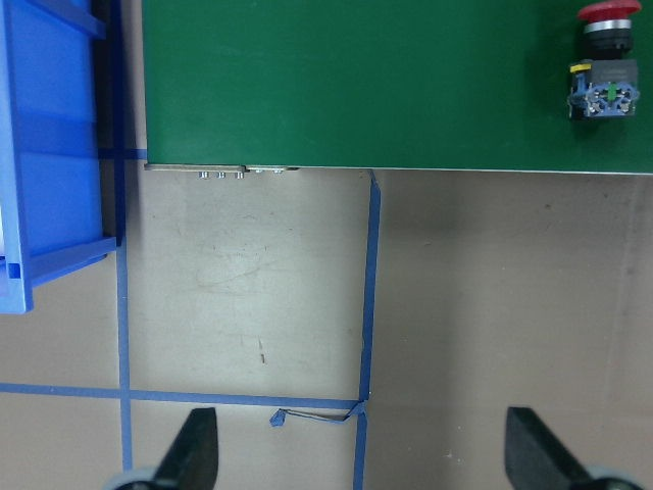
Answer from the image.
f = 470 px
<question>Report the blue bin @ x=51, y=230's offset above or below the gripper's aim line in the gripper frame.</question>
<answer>Up by 0.047 m</answer>
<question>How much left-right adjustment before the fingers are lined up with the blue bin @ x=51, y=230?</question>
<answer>Left by 0.226 m</answer>
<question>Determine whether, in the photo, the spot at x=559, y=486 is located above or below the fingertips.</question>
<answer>Below</answer>
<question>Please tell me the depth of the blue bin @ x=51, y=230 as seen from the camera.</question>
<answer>About 0.361 m</answer>
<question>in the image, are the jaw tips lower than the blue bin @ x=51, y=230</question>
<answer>Yes</answer>
